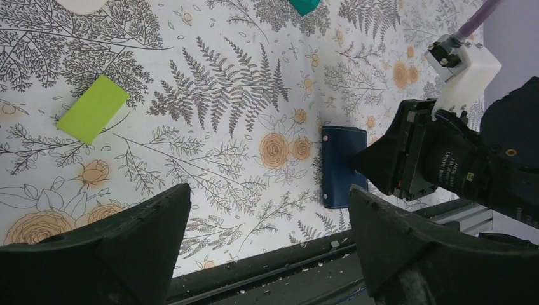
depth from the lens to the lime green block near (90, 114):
7.9 inches.
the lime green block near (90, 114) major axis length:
1.9 inches.
